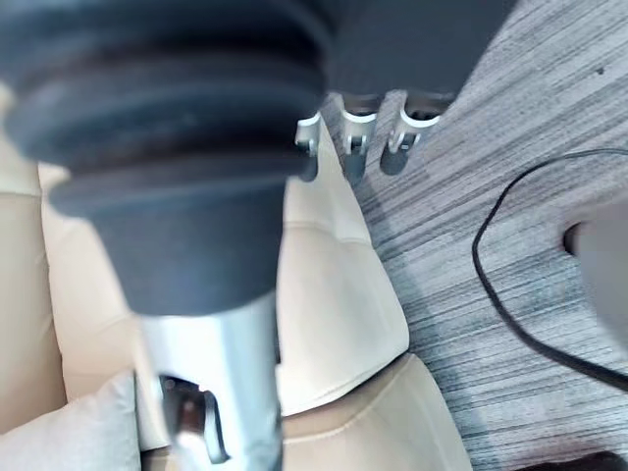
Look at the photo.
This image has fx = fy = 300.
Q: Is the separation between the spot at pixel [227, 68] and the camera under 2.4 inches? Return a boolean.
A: true
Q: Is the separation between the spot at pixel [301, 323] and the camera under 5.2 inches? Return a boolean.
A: false
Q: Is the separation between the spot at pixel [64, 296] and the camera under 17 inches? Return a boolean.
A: false
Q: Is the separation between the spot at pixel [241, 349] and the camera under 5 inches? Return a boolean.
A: true
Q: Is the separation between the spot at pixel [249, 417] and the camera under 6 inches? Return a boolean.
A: true
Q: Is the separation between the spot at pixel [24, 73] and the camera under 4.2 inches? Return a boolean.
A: true
